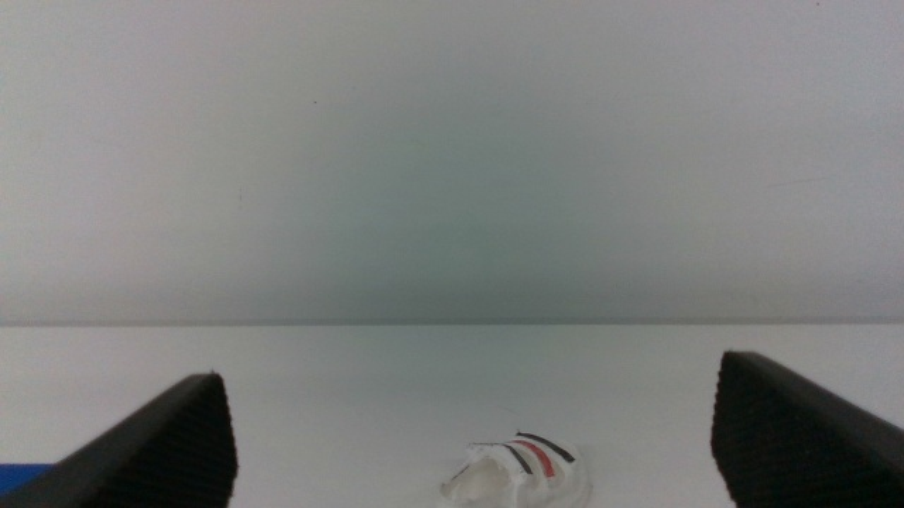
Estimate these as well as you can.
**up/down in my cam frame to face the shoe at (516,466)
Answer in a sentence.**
Go down.

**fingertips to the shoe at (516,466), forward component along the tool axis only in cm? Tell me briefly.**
20.8 centimeters along the approach axis.

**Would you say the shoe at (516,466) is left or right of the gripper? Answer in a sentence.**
It's right for the shoe at (516,466).

